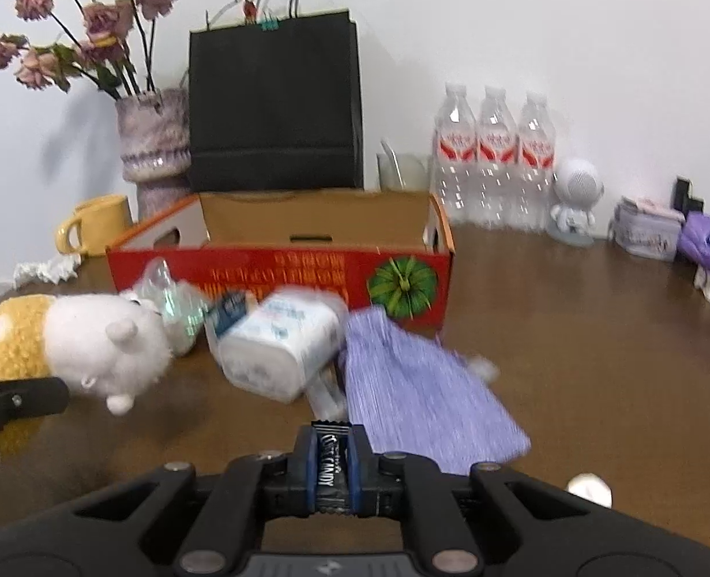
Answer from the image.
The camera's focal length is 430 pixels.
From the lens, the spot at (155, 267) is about 12.7 in away.
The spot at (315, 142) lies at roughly 22.9 in from the camera.
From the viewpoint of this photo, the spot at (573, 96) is 23.3 in away.
